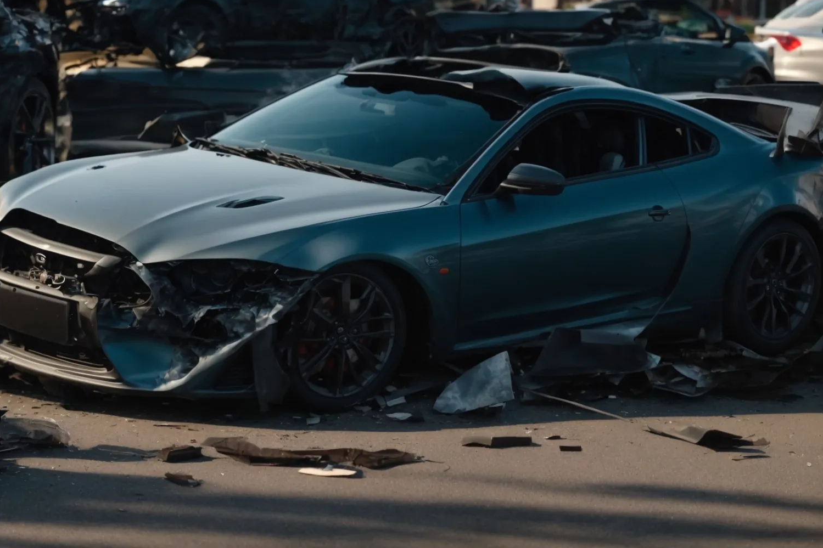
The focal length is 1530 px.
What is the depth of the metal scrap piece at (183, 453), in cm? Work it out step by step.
Edges: (157, 454), (202, 452)
Actual span: about 16.2 cm
Apparent span = sqrt((202 - 157)^2 + (454 - 452)^2) = 45 px
Depth = focal length * actual span / apparent span = 1530 * 16.2 / 45 = 550.8 cm
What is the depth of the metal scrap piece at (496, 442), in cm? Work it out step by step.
Edges: (461, 441), (532, 442)
Actual span: about 27.9 cm
Apparent span = sqrt((532 - 461)^2 + (442 - 441)^2) = 71 px
Depth = focal length * actual span / apparent span = 1530 * 27.9 / 71 = 601.2 cm
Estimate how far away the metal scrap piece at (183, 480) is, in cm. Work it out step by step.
Edges: (164, 476), (202, 482)
Actual span: about 13.2 cm
Apparent span = sqrt((202 - 164)^2 + (482 - 476)^2) = 38 px
Depth = focal length * actual span / apparent span = 1530 * 13.2 / 38 = 531.5 cm
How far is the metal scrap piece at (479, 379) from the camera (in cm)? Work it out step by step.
Edges: (433, 408), (511, 371)
Actual span: about 36.9 cm
Apparent span = sqrt((511 - 433)^2 + (408 - 371)^2) = 86 px
Depth = focal length * actual span / apparent span = 1530 * 36.9 / 86 = 656.5 cm
